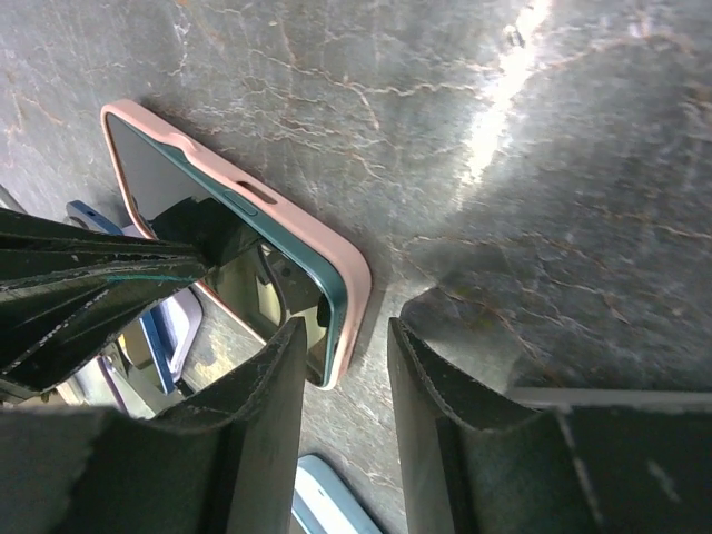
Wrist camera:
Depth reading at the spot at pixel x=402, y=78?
10.7 centimeters
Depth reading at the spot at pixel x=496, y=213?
10.7 centimeters
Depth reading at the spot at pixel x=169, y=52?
16.4 centimeters
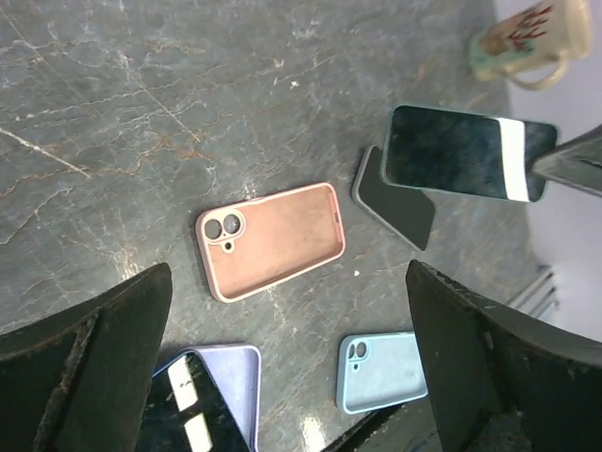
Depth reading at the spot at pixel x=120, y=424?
10.5 centimeters
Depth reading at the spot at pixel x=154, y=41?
30.6 centimeters
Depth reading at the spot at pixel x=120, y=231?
28.5 centimeters
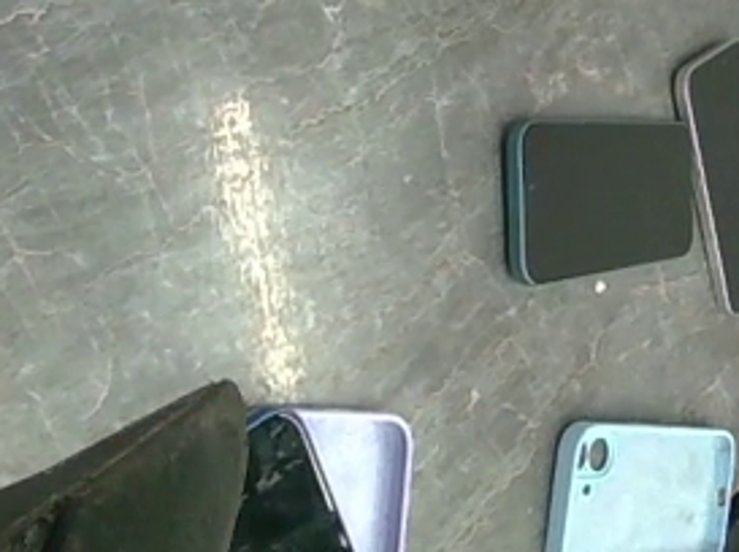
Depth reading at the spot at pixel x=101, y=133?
32.7 centimeters
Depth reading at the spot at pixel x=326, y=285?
38.6 centimeters
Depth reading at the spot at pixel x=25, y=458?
31.6 centimeters
